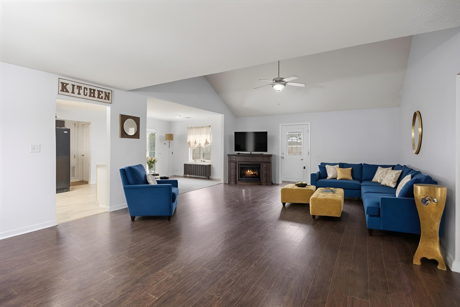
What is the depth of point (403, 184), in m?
3.852
